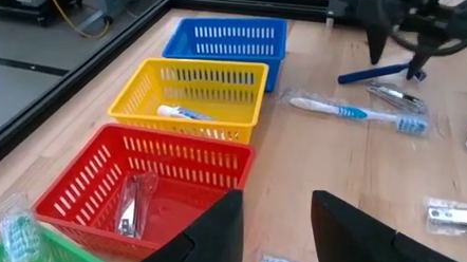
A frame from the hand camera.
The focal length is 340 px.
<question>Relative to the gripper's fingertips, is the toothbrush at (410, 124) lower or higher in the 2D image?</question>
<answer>higher</answer>
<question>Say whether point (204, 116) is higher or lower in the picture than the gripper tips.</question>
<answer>higher</answer>
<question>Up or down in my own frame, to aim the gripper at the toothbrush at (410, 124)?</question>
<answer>down</answer>
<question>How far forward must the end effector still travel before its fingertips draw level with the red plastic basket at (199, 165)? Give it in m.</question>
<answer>0.204</answer>
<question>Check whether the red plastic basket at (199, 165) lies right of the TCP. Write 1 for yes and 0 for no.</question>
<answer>0</answer>
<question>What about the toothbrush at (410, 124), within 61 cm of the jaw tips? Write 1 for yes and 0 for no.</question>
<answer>1</answer>
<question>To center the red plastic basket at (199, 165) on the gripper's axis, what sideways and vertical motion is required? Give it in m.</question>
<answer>0.057 left and 0.071 down</answer>
